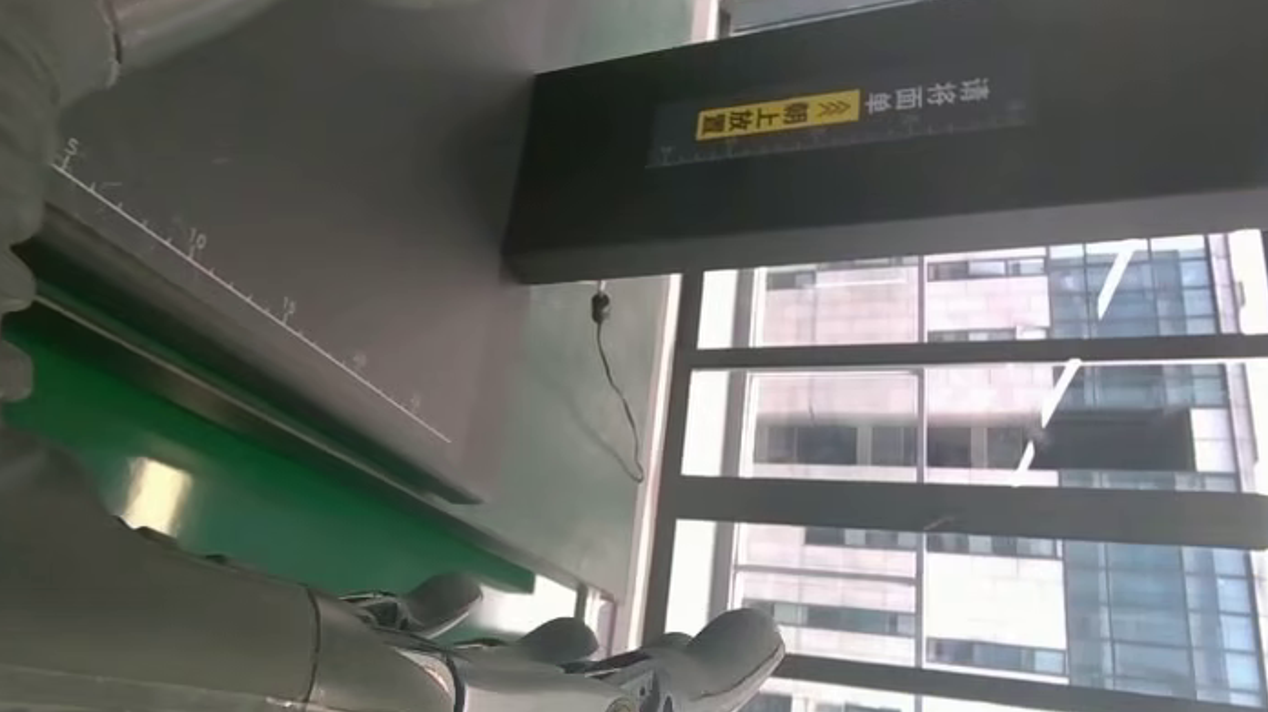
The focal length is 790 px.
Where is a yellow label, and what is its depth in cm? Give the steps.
Position in the image: (809, 110)
Opposite edges: (696, 126), (861, 104)
Size in the image = √((861 − 696)² + (126 − 104)²) = 166 px
Real size ≈ 9.1 cm
Distance = focal length × real size / size in the image = 790 × 9.1 / 166 = 43.3 cm
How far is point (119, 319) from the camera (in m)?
0.282
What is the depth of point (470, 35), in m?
0.449
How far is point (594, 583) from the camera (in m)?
0.733
